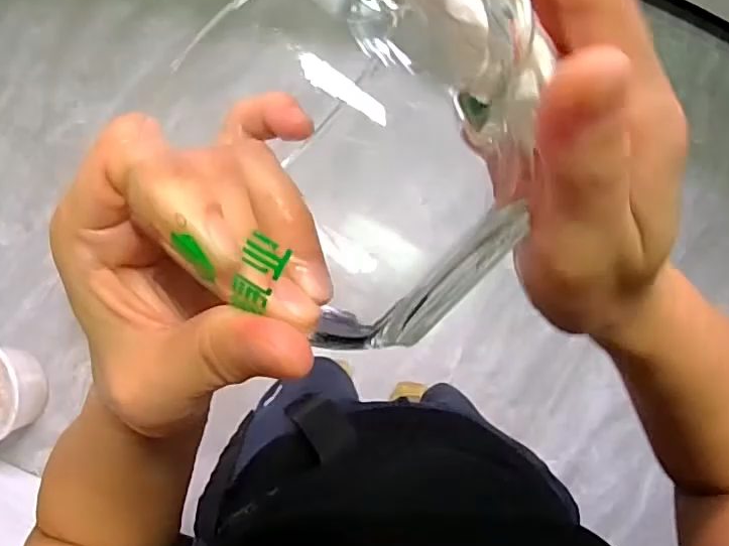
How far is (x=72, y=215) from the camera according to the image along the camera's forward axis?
0.154 meters

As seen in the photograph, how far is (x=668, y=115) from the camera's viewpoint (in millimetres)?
132

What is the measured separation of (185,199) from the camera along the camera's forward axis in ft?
0.464

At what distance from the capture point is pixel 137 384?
0.519 ft

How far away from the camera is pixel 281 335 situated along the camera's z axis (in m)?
0.141

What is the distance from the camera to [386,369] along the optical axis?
1.336 metres

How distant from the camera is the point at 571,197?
13.3 centimetres

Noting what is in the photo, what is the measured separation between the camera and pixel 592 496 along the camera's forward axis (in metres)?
1.347
